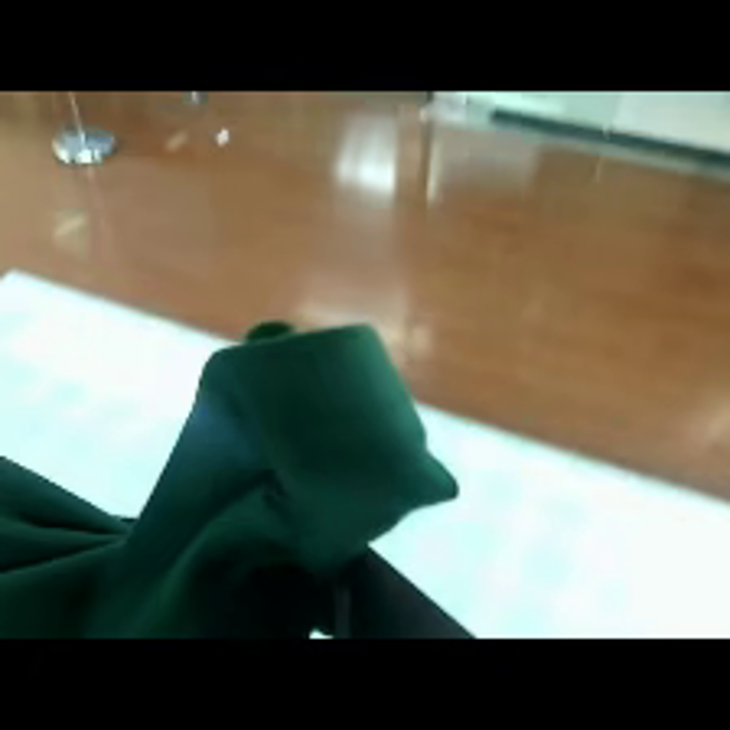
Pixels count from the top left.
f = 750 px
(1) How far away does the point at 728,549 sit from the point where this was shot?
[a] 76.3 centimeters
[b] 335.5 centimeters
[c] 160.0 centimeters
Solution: a
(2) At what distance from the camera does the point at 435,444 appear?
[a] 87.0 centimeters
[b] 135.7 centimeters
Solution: a
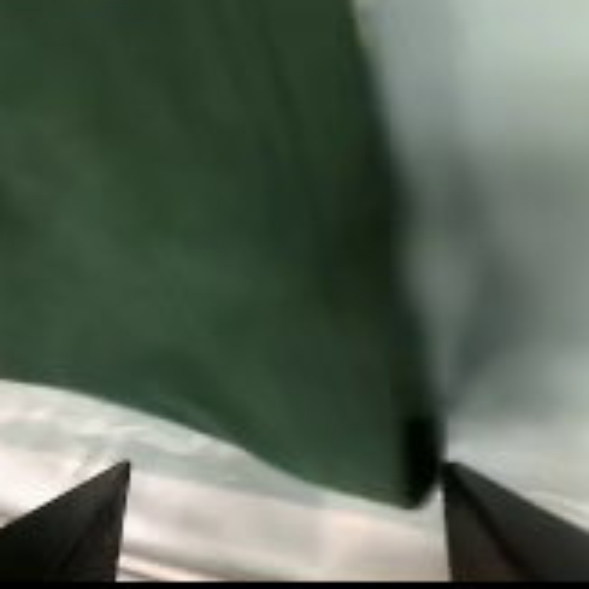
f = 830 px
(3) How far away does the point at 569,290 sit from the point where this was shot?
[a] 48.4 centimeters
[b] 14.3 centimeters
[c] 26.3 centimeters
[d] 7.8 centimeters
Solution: b
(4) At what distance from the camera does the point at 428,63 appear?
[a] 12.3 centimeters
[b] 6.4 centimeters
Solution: a
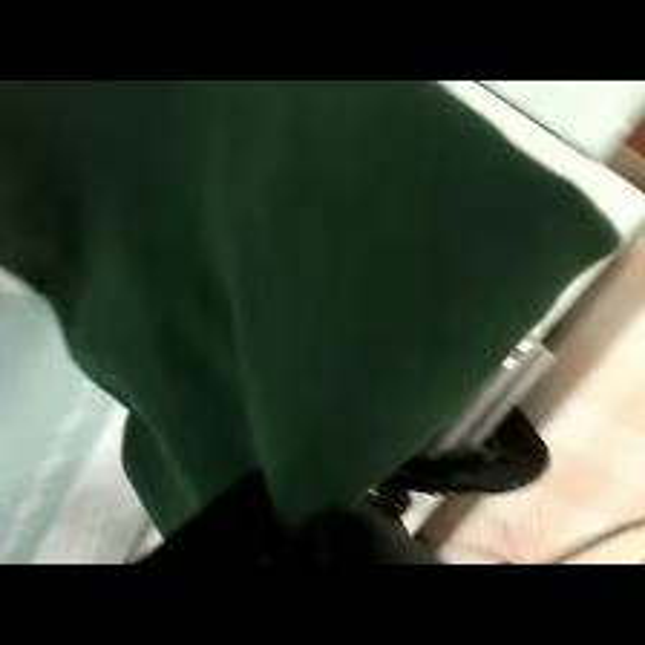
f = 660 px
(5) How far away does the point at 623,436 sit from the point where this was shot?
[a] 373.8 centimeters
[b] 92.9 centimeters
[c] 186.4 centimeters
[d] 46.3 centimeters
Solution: d
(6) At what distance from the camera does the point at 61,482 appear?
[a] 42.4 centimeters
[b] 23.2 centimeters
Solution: a
